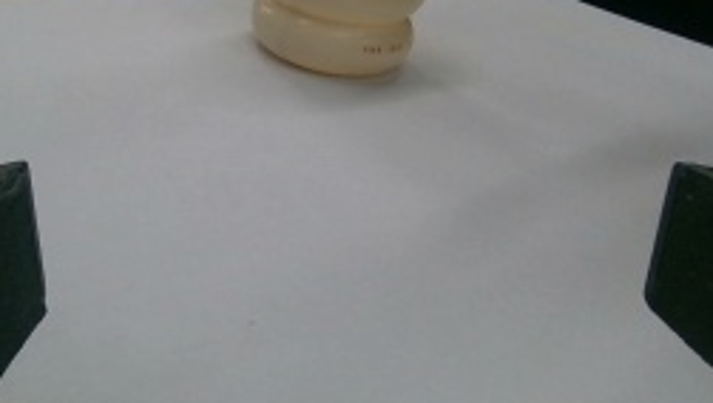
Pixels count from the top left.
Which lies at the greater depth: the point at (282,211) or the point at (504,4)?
The point at (504,4), by depth.
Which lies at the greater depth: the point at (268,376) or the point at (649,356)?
The point at (649,356), by depth.
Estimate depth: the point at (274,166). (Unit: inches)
Around 10.7 in.
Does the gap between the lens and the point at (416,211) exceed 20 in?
Nope.
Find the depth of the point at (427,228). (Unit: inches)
Looks like 10.2 in.
